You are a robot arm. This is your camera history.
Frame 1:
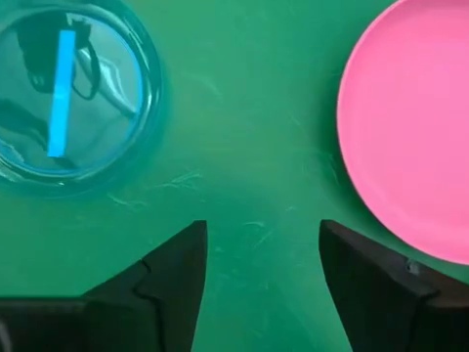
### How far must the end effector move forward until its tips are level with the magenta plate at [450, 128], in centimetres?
13.2 cm

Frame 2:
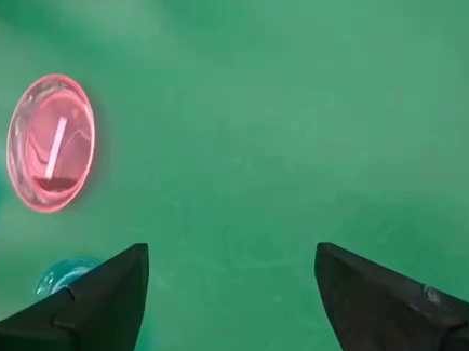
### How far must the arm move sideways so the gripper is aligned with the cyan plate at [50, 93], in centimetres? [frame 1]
14.5 cm to the left

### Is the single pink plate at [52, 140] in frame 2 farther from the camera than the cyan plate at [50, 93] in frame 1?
Yes

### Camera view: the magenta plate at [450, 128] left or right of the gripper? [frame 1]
Right

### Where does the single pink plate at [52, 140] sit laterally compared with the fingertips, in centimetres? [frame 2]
18.5 cm to the left

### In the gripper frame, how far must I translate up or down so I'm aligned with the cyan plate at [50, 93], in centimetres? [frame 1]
3.3 cm up

